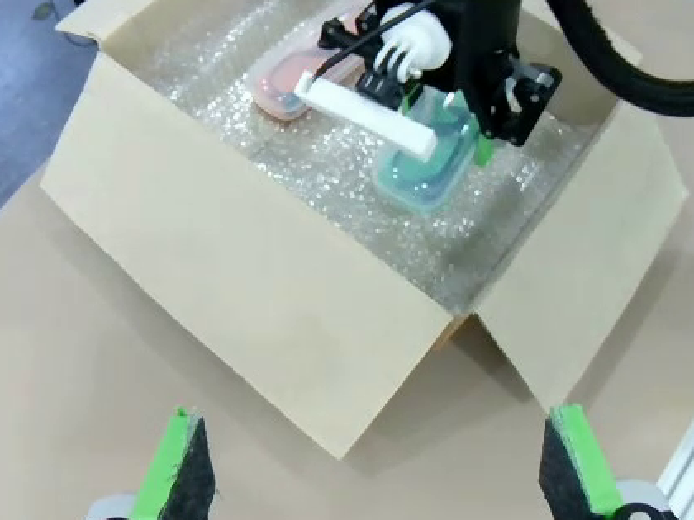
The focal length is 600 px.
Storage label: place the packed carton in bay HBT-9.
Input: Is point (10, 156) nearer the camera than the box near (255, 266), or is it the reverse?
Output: The box near (255, 266)
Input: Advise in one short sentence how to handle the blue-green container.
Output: Grip it gently by its sides and lift it straight up, once the other arm is clear.
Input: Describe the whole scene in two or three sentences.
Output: An open cardboard box lined with bubble wrap sits on a tan surface, with a pinkish container and a blue-green container inside it. A black robotic arm with a cable reaches into the box from the top of the picture. Two gripper fingers with bright green and black parts show at the bottom edge.
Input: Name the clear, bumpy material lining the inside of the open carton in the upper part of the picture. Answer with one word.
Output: Bubblewrap
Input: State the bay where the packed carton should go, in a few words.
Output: Bay HBT-9
